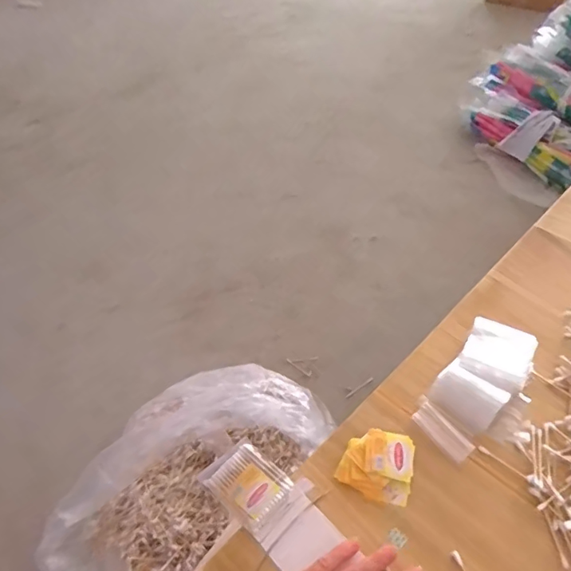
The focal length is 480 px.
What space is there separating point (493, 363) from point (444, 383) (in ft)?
0.18

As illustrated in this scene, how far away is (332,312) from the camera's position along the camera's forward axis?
1229 mm

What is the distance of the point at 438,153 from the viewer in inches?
62.93

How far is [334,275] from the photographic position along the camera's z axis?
4.155 feet

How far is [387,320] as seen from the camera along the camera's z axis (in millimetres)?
1224

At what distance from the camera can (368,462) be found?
0.48m

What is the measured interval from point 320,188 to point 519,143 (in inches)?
24.32

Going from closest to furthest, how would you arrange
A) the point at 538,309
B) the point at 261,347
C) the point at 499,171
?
1. the point at 538,309
2. the point at 261,347
3. the point at 499,171

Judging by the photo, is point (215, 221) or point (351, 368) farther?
point (215, 221)

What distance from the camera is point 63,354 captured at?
1.26m

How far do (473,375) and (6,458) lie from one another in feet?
4.18

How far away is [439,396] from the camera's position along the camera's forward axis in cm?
50.8

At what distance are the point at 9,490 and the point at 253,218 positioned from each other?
1021mm

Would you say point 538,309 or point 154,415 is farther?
point 154,415

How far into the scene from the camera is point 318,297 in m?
1.24

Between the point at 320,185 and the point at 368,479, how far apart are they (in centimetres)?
122.6

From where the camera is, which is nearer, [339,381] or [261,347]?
[339,381]

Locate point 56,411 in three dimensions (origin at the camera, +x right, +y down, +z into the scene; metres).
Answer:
(-0.614, 0.336, 1.277)

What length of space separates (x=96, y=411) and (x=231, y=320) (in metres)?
0.45

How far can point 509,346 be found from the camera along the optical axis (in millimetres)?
521

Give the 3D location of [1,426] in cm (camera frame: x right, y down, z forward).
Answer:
(-77.0, 38.1, 129.3)

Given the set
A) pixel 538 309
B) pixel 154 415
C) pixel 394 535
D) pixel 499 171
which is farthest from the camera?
pixel 499 171

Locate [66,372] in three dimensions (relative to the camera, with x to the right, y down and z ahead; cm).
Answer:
(-58.0, 22.9, 126.4)
